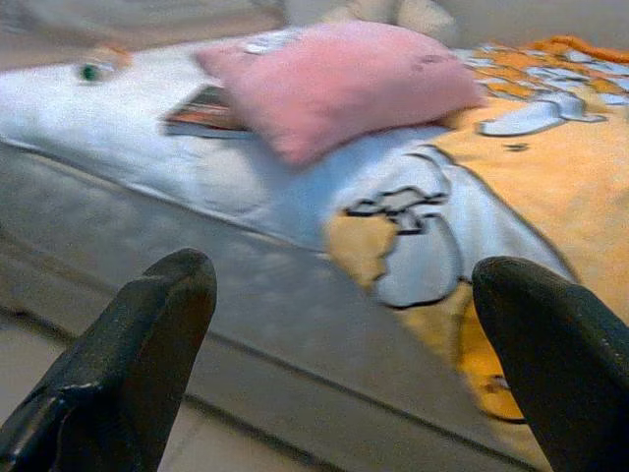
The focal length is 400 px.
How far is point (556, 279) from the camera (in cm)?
8.0
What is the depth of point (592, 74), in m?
1.019
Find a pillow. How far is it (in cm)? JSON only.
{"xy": [338, 84], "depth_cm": 47.6}
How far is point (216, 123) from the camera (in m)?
0.609
